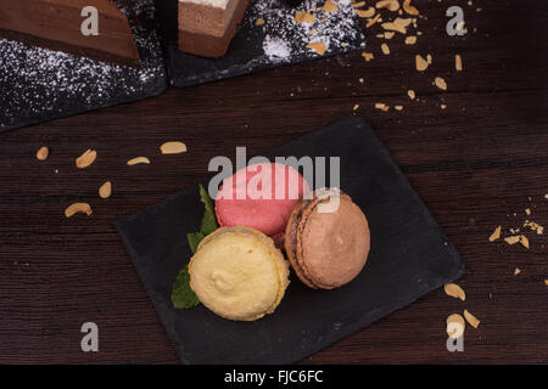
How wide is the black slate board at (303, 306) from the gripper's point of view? Just about 9.5 centimetres.
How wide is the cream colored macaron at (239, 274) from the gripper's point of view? Just about 4.2 centimetres.
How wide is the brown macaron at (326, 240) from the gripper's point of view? Just about 4.5 centimetres.
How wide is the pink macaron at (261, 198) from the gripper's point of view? Just about 4.4 centimetres.
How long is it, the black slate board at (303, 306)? Estimated 13.9 centimetres.
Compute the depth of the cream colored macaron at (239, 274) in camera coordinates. The depth is 39.4 centimetres.
